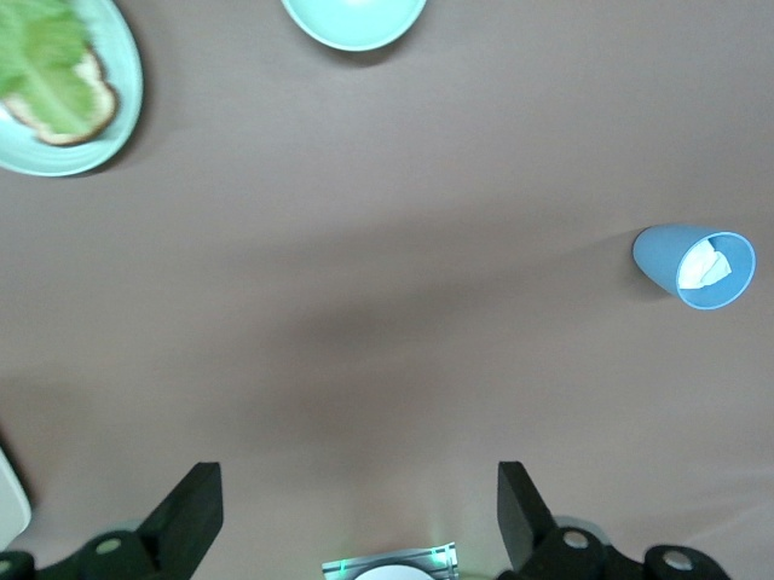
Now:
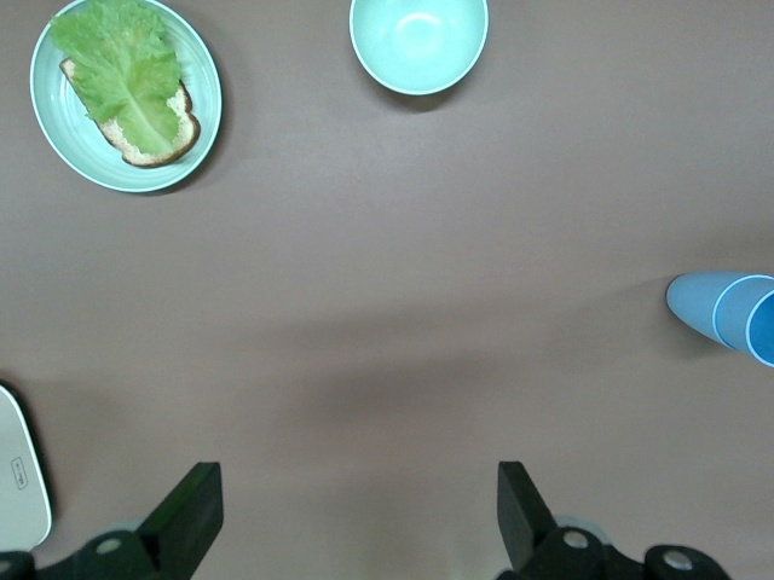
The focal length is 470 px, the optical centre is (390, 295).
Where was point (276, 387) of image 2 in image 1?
[240, 367]
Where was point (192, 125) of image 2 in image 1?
[110, 94]
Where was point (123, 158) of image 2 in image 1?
[36, 138]
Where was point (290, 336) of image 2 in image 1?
[249, 316]
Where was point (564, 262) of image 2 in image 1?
[528, 221]
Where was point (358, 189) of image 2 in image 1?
[305, 156]
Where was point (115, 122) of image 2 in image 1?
[17, 96]
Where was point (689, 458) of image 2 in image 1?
[654, 403]
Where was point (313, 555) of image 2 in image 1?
[296, 519]
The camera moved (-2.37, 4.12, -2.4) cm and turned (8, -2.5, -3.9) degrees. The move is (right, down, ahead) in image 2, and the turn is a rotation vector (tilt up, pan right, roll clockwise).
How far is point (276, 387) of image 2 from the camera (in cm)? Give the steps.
Match in image 1: (240, 367)
Lens distortion: small
Corrected for the turn = (240, 367) rotated by (-8, 2.5, 3.9) degrees = (251, 425)
Shift in y = 425 - 387 = 38 px
Pixels from centre = 425 - 295 = 130 px
Depth = (focal length · move down - pixels from centre · move ahead) / shift = (470 · 4.12 - 130 · (-2.4)) / 38 = (1936.4 - (-312)) / 38 = 2248.4 / 38 = 59.2 cm
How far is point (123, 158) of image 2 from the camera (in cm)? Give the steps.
Match in image 1: (36, 138)
Lens distortion: small
Corrected for the turn = (36, 138) rotated by (-8, 2.5, 3.9) degrees = (88, 190)
Shift in x = 88 - 123 = -35 px
Pixels from centre = 88 - 390 = -302 px
Depth = (focal length · move right - pixels from centre · move ahead) / shift = (470 · (-2.37) - (-302) · (-2.4)) / (-35) = (-1113.9 - 724.8) / (-35) = -1838.7 / (-35) = 52.5 cm
